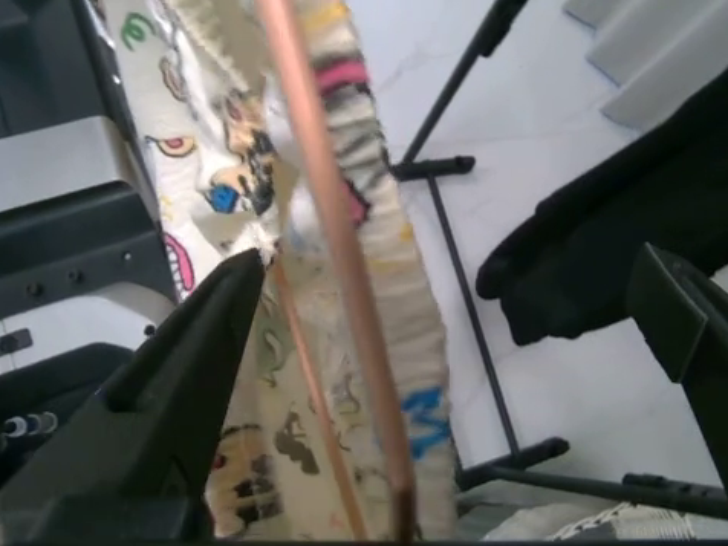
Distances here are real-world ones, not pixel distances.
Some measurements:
distance from pixel (32,181) to pixel (485,404) is roughly 98.8 centimetres
The distance of pixel (548,364) from pixel (511,117) is about 68.2 centimetres.
The distance between the lens and pixel (523,392) is 115.0 centimetres.
Pixel (32,181) has a depth from the camera of 34.0 centimetres.
From the lens, pixel (485,404) is about 111.3 centimetres away.
